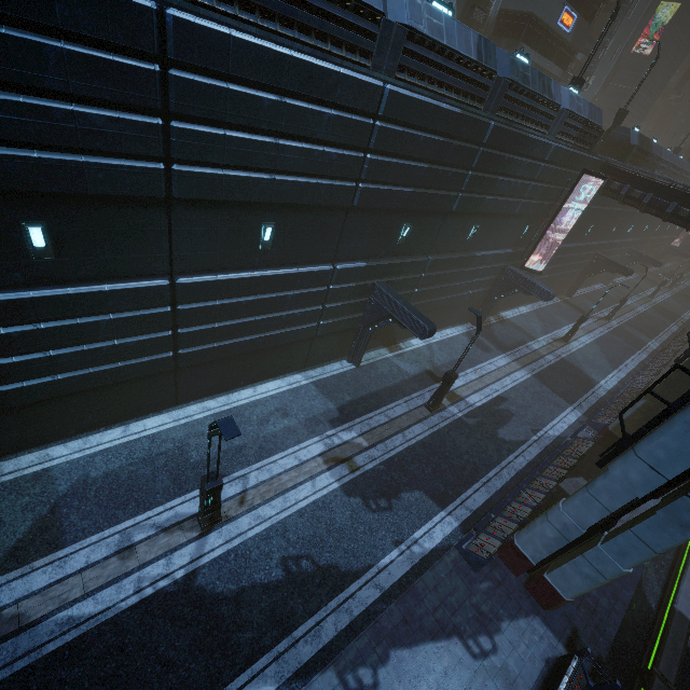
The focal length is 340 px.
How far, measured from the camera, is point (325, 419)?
15.3 meters

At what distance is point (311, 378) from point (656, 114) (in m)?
101

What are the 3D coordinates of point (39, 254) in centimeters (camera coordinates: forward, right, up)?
(800, -709, 209)

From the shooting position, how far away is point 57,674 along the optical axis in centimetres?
774

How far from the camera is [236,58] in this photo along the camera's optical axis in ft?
25.1

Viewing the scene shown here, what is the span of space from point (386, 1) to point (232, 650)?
1789 cm

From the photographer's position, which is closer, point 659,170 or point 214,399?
point 214,399

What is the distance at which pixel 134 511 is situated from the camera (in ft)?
34.7

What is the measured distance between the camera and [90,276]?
29.3ft

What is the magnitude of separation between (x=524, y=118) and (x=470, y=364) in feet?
42.8

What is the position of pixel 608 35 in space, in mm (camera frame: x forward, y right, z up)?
(30891, 23602, 27753)

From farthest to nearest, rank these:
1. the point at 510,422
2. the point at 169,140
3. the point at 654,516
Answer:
the point at 510,422
the point at 654,516
the point at 169,140

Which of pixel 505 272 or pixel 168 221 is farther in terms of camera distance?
pixel 505 272

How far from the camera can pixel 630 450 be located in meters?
8.87

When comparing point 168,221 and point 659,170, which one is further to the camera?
point 659,170

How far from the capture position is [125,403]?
12195 millimetres

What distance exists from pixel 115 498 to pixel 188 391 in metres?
4.22

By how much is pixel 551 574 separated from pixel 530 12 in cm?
3289

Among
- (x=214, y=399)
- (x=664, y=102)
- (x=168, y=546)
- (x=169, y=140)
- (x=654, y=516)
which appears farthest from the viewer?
(x=664, y=102)

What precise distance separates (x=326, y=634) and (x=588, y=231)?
3369 centimetres

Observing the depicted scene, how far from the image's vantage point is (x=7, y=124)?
6.31 m

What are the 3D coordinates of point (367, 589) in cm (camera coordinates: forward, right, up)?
(1067, 68, -755)

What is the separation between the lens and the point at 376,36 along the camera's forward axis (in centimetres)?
955
